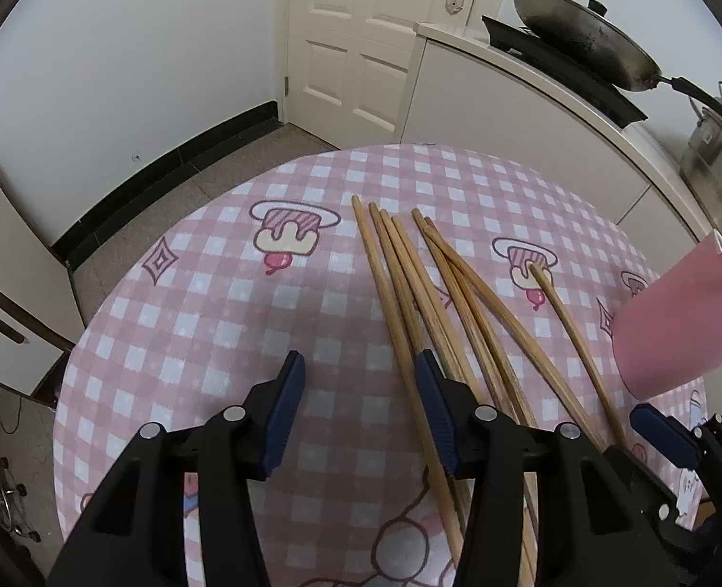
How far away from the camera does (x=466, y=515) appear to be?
0.324ft

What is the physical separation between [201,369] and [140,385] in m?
0.036

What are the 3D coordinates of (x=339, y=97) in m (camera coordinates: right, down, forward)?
(-0.094, -0.838, 1.073)

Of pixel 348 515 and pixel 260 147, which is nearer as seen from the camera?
pixel 348 515

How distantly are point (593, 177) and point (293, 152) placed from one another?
4.161 feet

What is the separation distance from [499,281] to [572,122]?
302mm

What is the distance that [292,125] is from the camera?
1.383 meters

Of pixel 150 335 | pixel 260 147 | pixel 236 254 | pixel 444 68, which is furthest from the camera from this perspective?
pixel 260 147

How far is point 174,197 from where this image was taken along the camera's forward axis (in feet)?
3.468

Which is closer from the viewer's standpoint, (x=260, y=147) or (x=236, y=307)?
(x=236, y=307)

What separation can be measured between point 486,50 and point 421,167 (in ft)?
0.876

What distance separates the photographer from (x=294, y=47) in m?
0.976

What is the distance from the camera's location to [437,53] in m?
0.315

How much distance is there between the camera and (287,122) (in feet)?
4.559

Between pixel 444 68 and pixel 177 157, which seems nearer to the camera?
pixel 444 68

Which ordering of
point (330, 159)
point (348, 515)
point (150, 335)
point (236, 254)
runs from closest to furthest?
point (348, 515) → point (150, 335) → point (236, 254) → point (330, 159)

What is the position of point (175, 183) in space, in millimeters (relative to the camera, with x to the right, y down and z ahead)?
(-847, -495, 1092)

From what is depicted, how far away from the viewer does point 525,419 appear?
11.8 centimetres

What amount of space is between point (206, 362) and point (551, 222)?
0.822 feet

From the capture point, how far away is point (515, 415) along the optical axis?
122 millimetres

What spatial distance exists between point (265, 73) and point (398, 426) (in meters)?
1.597

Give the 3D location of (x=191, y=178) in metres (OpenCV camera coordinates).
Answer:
(-0.776, -0.522, 1.120)

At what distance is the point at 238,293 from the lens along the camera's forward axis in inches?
5.47
